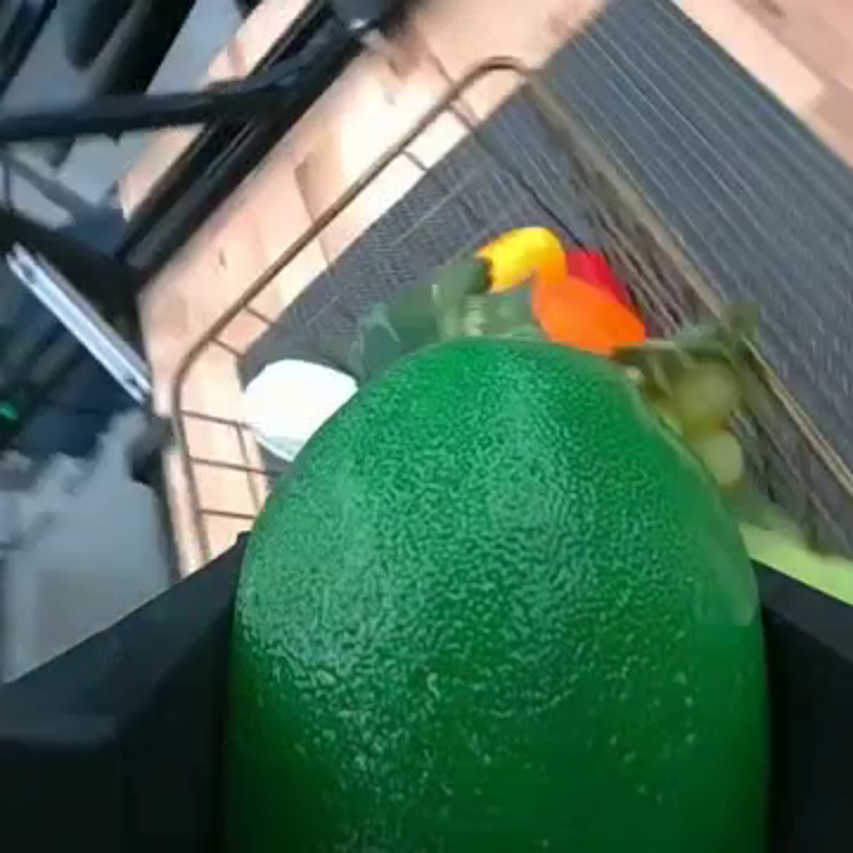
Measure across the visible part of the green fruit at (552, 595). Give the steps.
Actual size ≈ 5.5 cm
Endpoints: (238, 595), (757, 595)
Apparent size = 757 − 238 = 519 px
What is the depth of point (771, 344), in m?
0.324
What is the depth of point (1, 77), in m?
0.946
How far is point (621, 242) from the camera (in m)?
0.385
